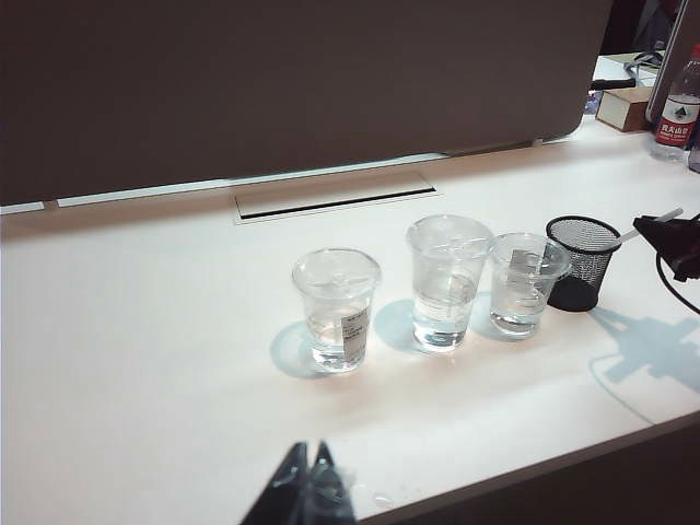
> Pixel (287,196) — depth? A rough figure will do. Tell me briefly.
Its depth is about 947 mm.
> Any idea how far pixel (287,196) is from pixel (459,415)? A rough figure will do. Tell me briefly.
Straight line: 565 mm.
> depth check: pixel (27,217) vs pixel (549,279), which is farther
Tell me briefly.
Pixel (27,217) is the farther one.
